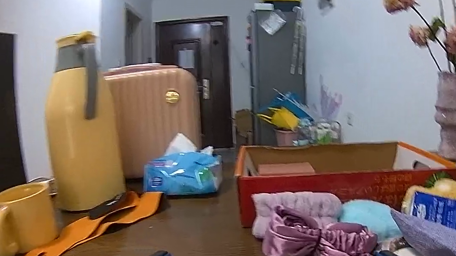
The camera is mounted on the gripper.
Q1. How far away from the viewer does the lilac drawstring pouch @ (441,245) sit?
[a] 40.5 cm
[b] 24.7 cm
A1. b

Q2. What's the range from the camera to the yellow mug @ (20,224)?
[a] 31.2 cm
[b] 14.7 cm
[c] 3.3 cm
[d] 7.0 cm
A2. a

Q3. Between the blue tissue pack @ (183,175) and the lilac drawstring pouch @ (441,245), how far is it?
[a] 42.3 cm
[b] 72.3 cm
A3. a

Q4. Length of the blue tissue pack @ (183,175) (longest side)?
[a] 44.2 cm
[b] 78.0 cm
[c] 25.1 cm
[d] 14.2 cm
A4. d

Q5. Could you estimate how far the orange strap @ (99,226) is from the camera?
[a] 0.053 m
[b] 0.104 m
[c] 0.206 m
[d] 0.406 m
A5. d

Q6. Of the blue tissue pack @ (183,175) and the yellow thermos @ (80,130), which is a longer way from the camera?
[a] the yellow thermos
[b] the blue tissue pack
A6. b

